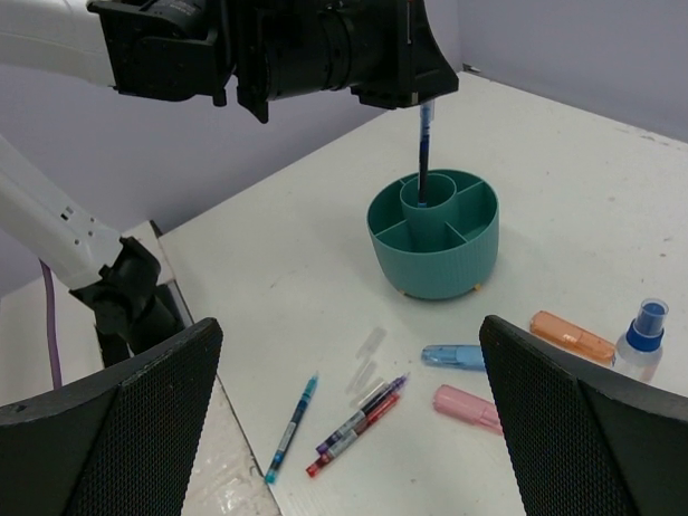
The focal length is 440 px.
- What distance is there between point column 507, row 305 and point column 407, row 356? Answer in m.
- I'd say 0.129 m.
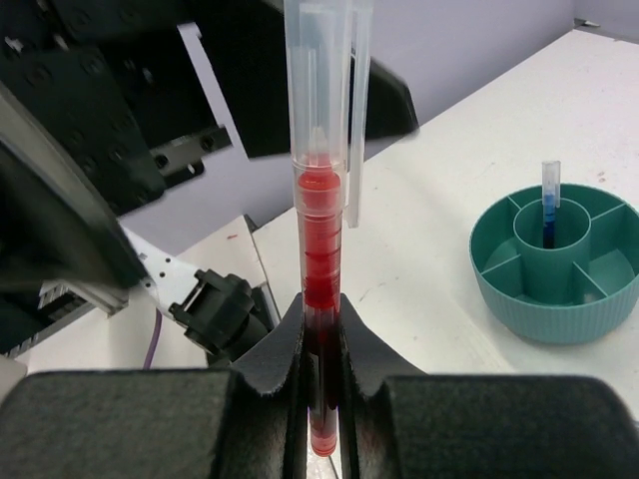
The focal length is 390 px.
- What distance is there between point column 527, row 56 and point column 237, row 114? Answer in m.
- I'd say 0.822 m.
